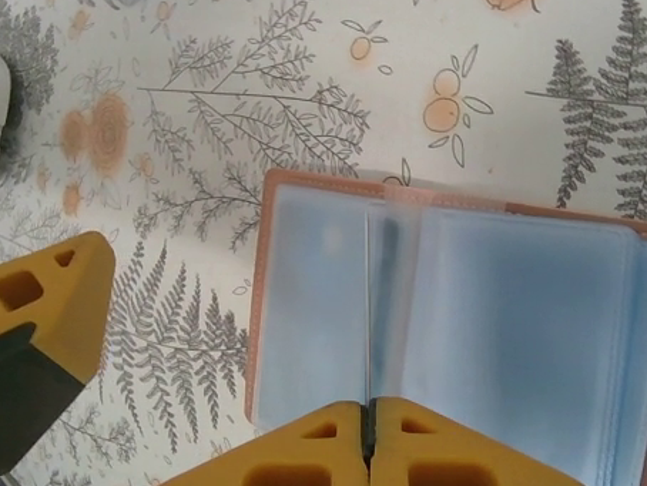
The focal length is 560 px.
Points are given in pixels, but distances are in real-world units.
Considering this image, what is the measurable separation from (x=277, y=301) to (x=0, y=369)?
0.095 meters

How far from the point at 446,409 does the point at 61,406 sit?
0.109 m

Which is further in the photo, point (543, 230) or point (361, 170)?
point (361, 170)

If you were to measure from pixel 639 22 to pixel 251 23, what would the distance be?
0.153 metres

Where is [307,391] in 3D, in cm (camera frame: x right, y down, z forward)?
(-0.6, 5.3, 20.3)

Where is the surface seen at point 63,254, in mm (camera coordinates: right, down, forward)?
(-71, 3, 159)

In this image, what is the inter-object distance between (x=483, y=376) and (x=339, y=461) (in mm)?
96

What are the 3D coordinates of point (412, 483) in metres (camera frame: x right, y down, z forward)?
(0.011, 0.030, 0.071)

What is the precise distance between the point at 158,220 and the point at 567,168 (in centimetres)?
20.2

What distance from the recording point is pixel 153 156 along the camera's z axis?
0.288 metres

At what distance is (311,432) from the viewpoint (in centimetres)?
8.1

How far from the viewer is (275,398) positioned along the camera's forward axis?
21.4 cm

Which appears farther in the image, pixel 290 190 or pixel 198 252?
pixel 198 252

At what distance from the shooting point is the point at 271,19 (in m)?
0.227

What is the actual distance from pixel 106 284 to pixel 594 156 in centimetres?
14.2

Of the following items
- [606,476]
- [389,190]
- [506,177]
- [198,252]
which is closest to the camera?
[606,476]

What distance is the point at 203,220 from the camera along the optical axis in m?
0.261

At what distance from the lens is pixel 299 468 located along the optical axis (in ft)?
0.236

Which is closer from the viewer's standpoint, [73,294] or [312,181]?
[73,294]

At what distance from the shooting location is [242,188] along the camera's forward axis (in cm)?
24.1

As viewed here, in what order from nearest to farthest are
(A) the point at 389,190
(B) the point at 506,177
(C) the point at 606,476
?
(C) the point at 606,476, (B) the point at 506,177, (A) the point at 389,190

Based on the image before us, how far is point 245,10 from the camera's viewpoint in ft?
0.780

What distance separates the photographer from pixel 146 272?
0.964 feet
